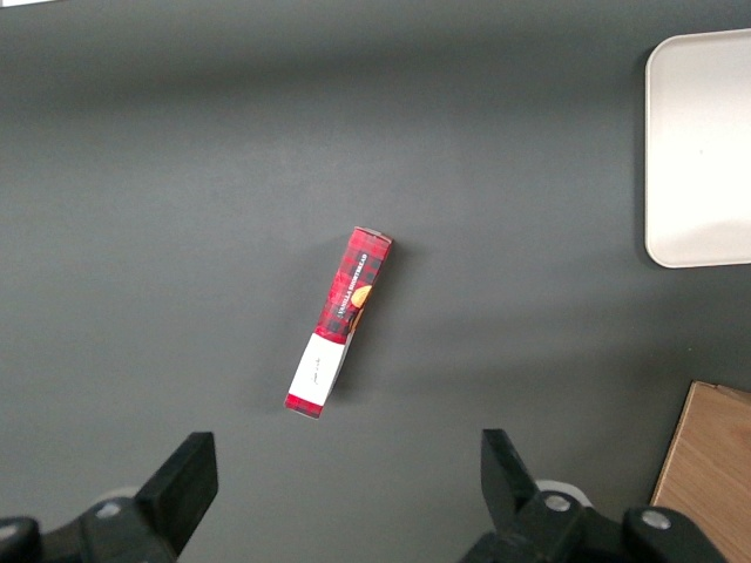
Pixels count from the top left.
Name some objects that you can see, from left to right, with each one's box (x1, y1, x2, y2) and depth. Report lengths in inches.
1. red plaid box: [285, 228, 393, 419]; 18.8 in
2. white tray: [645, 29, 751, 267]; 20.7 in

